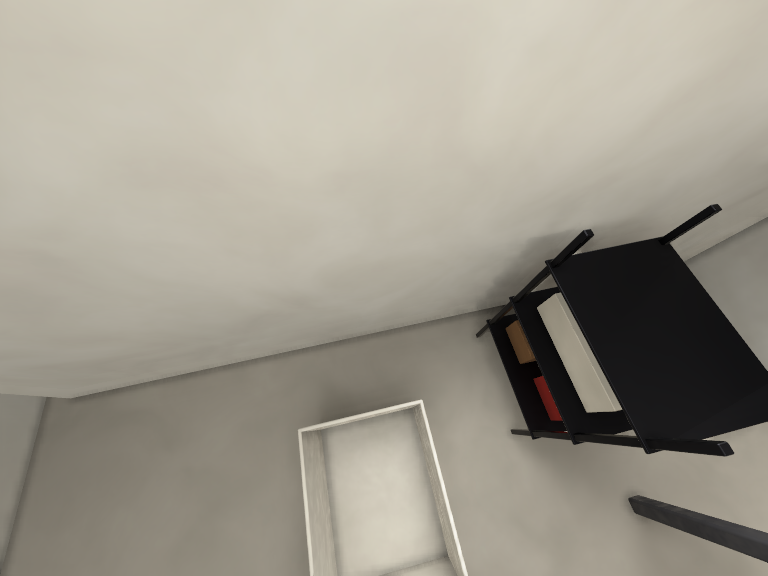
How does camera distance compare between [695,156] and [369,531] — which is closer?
[695,156]

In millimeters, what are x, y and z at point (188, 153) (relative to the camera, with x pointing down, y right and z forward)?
(-214, -311, 456)

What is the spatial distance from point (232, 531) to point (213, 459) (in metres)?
0.303

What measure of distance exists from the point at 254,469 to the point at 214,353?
563mm

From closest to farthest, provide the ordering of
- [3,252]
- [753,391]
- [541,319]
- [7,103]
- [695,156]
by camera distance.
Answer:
[7,103] → [3,252] → [753,391] → [695,156] → [541,319]

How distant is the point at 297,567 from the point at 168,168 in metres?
1.508

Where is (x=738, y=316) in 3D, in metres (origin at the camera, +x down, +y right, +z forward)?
(0.146, 1.811, 1.463)

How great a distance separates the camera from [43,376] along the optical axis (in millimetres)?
1126

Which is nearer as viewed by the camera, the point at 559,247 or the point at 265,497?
the point at 559,247

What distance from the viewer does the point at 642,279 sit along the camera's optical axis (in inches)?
32.68

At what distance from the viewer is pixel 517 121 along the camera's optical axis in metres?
0.538

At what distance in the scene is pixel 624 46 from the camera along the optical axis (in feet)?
1.493

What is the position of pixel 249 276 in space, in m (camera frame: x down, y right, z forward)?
(-0.033, -0.380, 0.810)

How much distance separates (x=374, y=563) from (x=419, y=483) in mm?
335

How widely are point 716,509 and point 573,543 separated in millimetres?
659

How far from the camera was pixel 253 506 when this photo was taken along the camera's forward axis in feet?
4.117

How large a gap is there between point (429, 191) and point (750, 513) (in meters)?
1.980

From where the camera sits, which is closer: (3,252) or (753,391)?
(3,252)

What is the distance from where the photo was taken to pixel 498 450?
4.391ft

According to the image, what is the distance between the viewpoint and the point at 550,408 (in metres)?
1.165

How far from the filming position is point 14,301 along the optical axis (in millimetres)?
686

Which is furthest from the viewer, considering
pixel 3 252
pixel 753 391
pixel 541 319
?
pixel 541 319

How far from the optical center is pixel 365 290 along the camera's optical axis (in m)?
1.062
